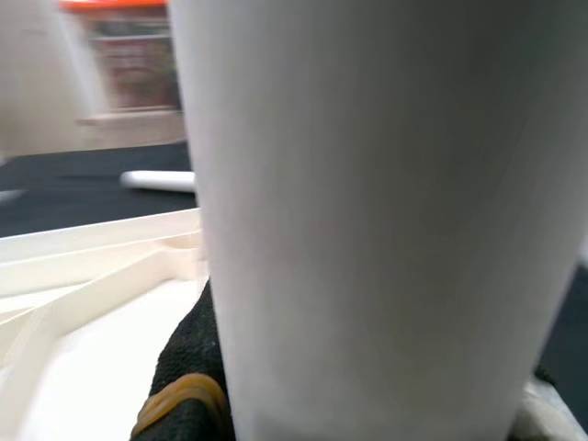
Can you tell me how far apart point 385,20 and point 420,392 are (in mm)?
51

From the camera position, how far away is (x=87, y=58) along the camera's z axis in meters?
0.918

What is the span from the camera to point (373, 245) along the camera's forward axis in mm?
45

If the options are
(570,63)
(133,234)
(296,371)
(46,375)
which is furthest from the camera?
(133,234)

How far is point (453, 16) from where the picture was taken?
3.5cm

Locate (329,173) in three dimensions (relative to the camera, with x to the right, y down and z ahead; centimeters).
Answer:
(0.5, -0.5, 4.3)

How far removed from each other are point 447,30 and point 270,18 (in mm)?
18

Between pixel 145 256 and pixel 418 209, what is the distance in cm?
30.6

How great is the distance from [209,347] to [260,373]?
0.044 feet

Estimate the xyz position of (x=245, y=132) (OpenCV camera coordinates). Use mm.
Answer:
(-5, -11, 45)

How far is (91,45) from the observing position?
0.901m

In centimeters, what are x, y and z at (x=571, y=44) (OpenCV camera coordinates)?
(2.8, -1.7, 3.6)

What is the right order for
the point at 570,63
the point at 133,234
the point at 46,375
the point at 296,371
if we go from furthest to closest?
the point at 133,234, the point at 46,375, the point at 296,371, the point at 570,63

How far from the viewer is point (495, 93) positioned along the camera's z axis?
0.037 m

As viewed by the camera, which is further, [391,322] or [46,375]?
[46,375]

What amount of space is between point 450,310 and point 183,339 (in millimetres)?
48

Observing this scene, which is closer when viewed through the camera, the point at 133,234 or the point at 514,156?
the point at 514,156

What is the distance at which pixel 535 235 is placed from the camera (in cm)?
4.5

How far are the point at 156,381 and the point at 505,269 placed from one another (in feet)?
0.193

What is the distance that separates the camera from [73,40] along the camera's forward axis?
90.6cm

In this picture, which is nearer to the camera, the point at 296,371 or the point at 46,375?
the point at 296,371

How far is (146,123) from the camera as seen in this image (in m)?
0.950

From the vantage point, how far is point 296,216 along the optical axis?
1.84 inches
